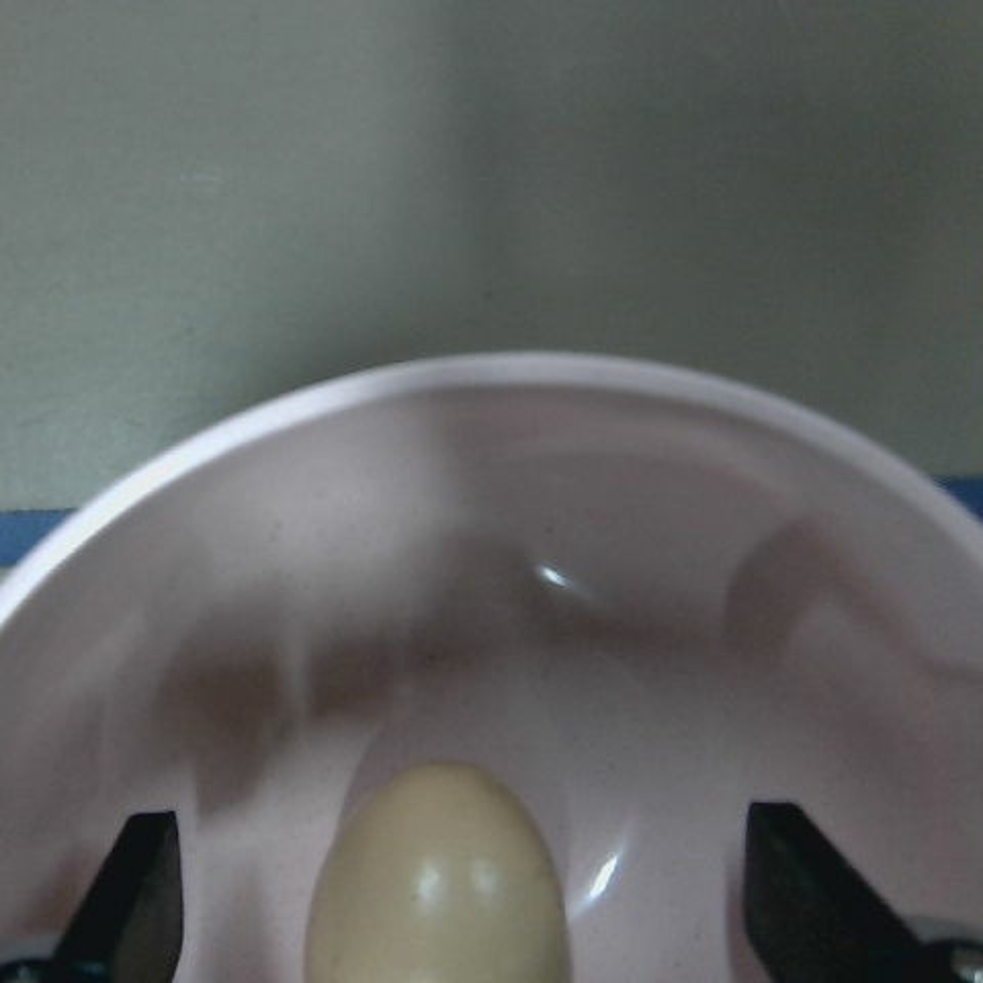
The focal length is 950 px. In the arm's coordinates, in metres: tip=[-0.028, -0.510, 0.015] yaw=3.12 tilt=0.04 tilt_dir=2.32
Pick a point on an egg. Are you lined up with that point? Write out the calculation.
Egg: at (439, 881)
Going straight down, the gripper lands at: (455, 834)
Gap right in the picture ~ -0.004 m
Gap up in the picture ~ 0.000 m
Picture right, in the arm's axes = (cos(yaw), sin(yaw)) = (cos(3.12), sin(3.12)) = (-1.000, 0.022)
Picture up, in the arm's axes = (-sin(yaw), cos(yaw)) = (-0.022, -1.000)
Move = gap right * picture right + gap up * picture up = -0.004 * (-1.000, 0.022) + 0.000 * (-0.022, -1.000) = (0.004, 0.000) m
New position = tip + move = (-0.028, -0.510) + (0.004, 0.000) = (-0.024, -0.510) m
Distance to move = sqrt(0.004**2 + 0.000**2) = 0.004 m
Lined up (within 0.02 m)? 0.004 < 0.02, so yes
